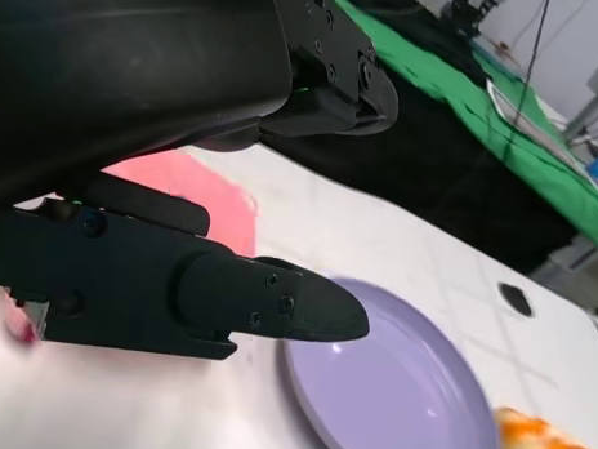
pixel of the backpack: no backpack in this image
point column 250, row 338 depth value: 14.9 inches
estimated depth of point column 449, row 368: 18.3 inches
